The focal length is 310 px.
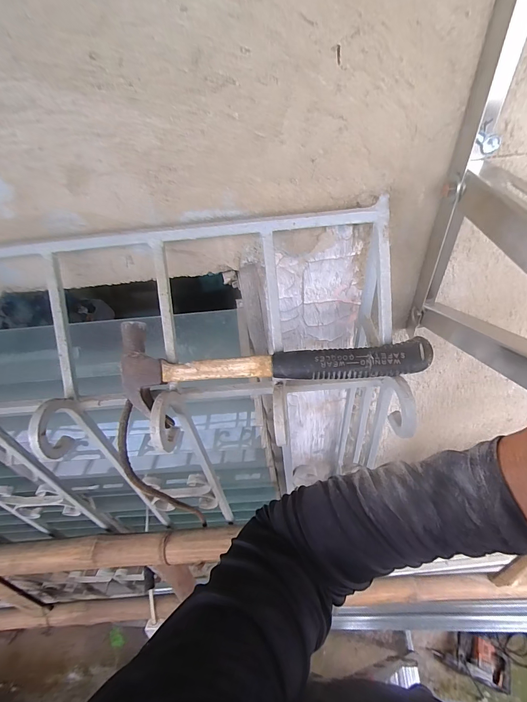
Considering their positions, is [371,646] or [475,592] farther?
[371,646]

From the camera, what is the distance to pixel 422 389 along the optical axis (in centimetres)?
50.7

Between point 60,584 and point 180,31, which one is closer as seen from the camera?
point 180,31

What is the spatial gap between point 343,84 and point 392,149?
65 millimetres

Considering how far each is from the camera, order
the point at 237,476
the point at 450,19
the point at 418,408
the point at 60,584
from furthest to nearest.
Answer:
the point at 237,476
the point at 60,584
the point at 418,408
the point at 450,19

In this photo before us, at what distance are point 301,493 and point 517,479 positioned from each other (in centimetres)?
18.3

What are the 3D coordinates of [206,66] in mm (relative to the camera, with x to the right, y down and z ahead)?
(-40, -207, 248)

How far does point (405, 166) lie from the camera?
0.953 feet

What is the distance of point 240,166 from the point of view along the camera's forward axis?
291 millimetres

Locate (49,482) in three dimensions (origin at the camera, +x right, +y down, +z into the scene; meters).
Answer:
(-0.290, 0.181, 0.427)

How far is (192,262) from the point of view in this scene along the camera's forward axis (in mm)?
355

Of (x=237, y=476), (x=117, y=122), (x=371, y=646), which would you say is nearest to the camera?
(x=117, y=122)

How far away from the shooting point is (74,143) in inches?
11.25

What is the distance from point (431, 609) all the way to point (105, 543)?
1.617m

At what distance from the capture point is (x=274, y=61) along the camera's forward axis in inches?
9.68

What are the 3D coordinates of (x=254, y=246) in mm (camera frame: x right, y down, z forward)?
(-8, -109, 343)

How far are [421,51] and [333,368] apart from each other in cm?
24.1

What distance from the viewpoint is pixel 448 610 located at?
4.339 ft

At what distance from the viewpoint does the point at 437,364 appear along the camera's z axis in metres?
0.470

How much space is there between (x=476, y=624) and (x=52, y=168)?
6.492ft

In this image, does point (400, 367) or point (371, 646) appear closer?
point (400, 367)

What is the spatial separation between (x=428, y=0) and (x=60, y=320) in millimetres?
386

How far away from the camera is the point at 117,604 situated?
27.50 inches
